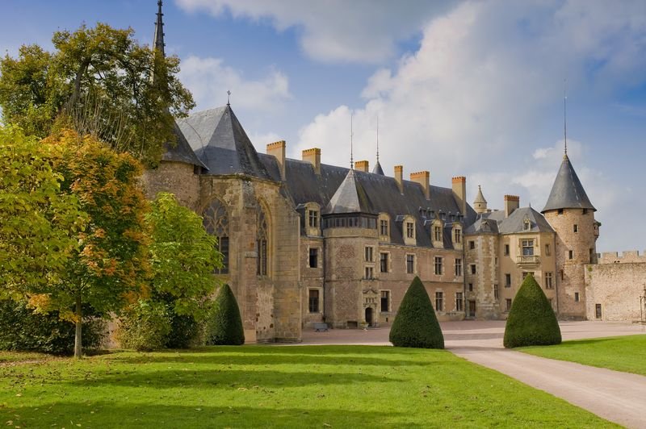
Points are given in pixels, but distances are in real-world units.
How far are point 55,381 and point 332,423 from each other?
6.57m

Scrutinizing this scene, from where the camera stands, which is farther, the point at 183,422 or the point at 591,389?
the point at 591,389

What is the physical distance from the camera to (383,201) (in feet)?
170

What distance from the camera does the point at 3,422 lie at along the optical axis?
9961mm

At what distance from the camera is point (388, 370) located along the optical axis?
17.2 metres

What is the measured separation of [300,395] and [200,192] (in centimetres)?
1934

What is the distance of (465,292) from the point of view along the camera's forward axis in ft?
185

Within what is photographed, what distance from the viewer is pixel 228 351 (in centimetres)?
2320

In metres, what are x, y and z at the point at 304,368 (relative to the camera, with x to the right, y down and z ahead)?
(-0.46, 3.74, 17.36)

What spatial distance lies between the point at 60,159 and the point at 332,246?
92.0 feet

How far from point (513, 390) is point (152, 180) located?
19.3 metres

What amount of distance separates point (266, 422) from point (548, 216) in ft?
158

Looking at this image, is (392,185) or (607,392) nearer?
(607,392)

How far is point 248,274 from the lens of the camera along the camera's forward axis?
99.0ft

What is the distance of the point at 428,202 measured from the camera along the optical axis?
57.2 meters

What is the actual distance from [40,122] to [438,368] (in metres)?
15.7

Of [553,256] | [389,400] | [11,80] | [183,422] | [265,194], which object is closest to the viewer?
[183,422]

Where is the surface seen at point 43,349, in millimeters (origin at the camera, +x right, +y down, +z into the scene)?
(-8180, 3954, 20984)

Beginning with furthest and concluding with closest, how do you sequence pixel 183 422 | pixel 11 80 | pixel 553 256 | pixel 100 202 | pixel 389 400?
pixel 553 256 > pixel 11 80 > pixel 100 202 > pixel 389 400 > pixel 183 422

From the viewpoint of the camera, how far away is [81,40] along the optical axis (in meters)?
25.4

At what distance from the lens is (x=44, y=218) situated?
542 inches

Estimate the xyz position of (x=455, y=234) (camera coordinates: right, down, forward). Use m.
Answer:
(10.41, 1.56, 56.59)

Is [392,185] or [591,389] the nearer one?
[591,389]
